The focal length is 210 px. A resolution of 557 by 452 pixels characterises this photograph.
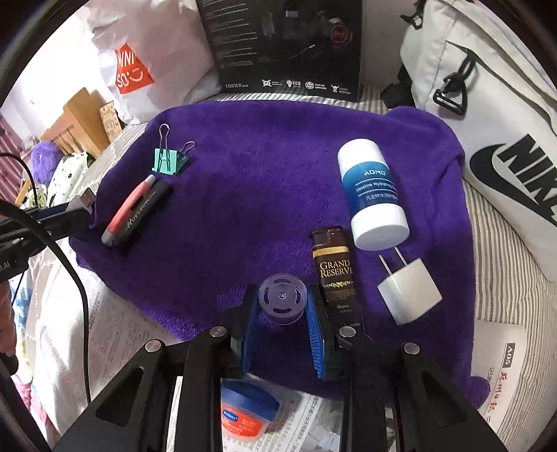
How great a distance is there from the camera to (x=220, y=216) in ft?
0.536

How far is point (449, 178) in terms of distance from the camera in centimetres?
12.6

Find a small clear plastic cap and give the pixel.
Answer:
(283, 299)

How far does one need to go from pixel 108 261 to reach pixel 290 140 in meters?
0.207

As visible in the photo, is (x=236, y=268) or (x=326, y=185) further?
(x=326, y=185)

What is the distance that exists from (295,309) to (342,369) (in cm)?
4.7

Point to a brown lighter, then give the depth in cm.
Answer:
[337,275], 12.2 cm

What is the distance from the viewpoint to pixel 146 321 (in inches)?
5.31

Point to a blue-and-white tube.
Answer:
(373,198)

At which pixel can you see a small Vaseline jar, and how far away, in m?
[249,412], 0.085 m

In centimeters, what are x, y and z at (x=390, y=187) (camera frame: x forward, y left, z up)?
(11.9, -6.6, 3.0)

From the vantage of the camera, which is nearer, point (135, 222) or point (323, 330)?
point (323, 330)

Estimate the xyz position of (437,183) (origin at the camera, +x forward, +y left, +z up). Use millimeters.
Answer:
(138, -126, 43)

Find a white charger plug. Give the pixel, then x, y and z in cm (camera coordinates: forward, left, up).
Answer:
[408, 290], at (9.7, -6.7, -2.9)

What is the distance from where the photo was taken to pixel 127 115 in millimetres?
275

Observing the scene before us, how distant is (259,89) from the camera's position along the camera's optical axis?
26.4 centimetres

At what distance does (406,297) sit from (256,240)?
0.339ft

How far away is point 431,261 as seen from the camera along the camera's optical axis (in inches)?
4.87

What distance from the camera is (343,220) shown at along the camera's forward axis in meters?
0.148

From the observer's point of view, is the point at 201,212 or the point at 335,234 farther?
the point at 201,212

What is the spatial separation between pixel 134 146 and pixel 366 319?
28.8 centimetres

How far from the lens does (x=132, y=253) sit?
0.159m
